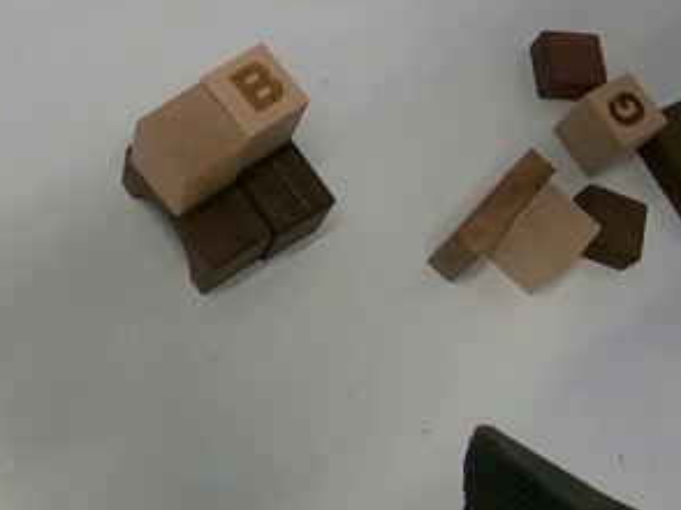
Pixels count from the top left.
What's the depth of the tower near (223, 177) in this frame? Give it in centimeters. Say it as you would aloud.
Answer: Thirty-four centimetres
What distance is there between the loose blocks near (550, 209) and the tower near (223, 177)? Give it in centimeters. Say it as you would aloud.
Answer: Fourteen centimetres
Need depth of point (378, 170) from the camera. Give it in centimeters. Say it as you would aloud.
Answer: Forty-one centimetres
Let me know the depth of the loose blocks near (550, 209). Give it in centimeters. Say it as you would aloud.
Answer: Forty centimetres
Report the depth value at point (223, 450). Give it in centimeters. Say it as you would aloud.
Answer: Thirty-five centimetres
Please tell me the depth of point (244, 263) as seen from the camera. Give it in centimeters. Say it as you would aloud.
Answer: Thirty-seven centimetres
Which one is closer to the lens, point (179, 258) or point (17, 506), in this image?
Answer: Point (17, 506)
So how far away from us is point (299, 362) in this picture? Give it in centimeters. Say it as you would aloud.
Answer: Thirty-seven centimetres
